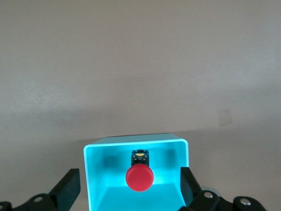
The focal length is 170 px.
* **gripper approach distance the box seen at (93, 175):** 8.2 cm
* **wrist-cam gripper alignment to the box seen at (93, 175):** 6.2 cm left / 4.6 cm down
